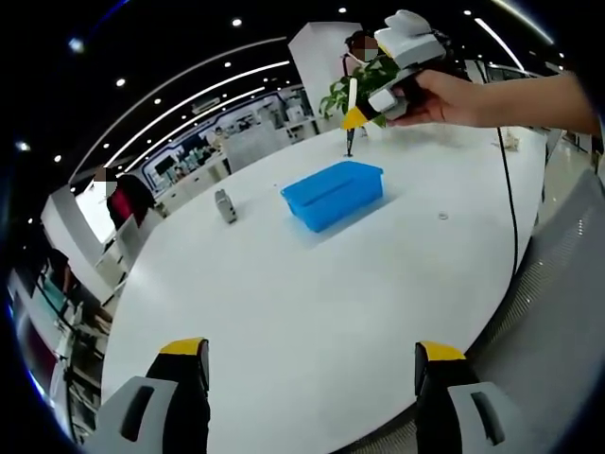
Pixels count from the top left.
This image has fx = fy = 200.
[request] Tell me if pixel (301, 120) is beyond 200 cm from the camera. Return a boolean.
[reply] true
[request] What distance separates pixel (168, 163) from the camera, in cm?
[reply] 381.0
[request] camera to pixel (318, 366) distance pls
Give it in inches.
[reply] 6.7
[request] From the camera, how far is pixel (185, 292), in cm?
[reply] 32.9
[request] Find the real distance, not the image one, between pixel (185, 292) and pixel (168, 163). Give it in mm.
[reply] 5372
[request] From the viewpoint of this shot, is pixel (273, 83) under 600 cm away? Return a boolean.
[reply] true
